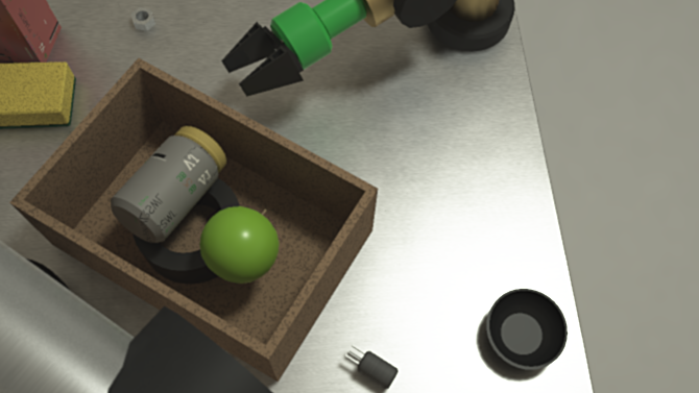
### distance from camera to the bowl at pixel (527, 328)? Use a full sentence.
The depth at the bowl at pixel (527, 328) is 80.6 cm.

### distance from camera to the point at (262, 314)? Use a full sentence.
The depth at the point at (262, 314) is 81.0 cm.

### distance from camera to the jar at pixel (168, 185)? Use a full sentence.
The depth at the jar at pixel (168, 185) is 74.2 cm.

